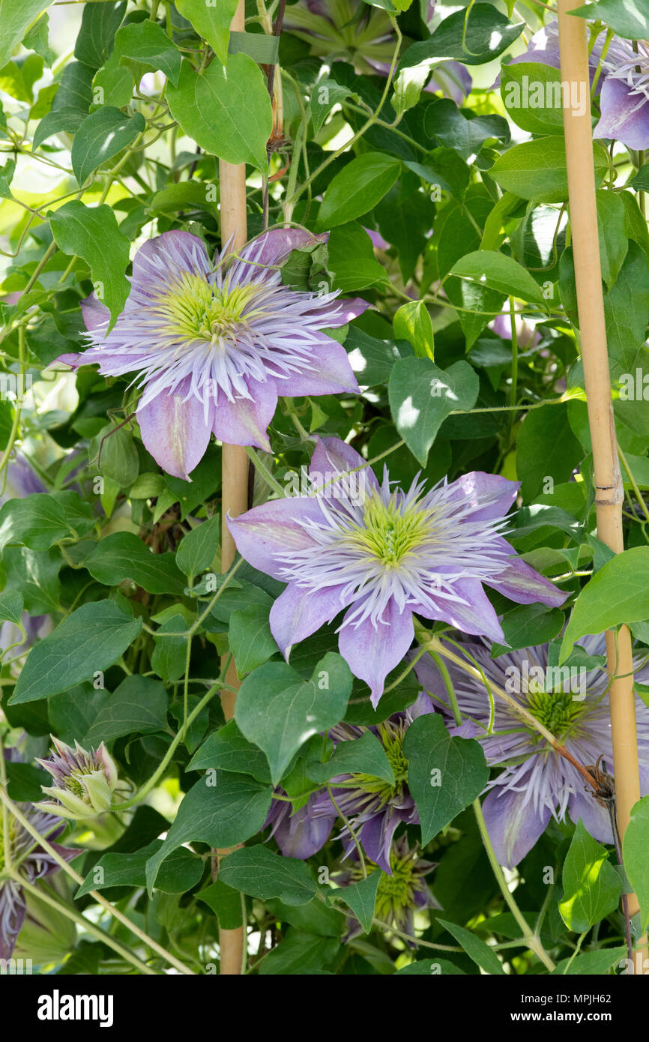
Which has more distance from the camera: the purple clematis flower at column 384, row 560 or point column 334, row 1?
point column 334, row 1

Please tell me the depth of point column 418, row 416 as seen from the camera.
around 54.7 centimeters

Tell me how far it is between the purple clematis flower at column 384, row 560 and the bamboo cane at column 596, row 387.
around 11.3 centimeters

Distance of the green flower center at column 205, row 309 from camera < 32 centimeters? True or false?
false

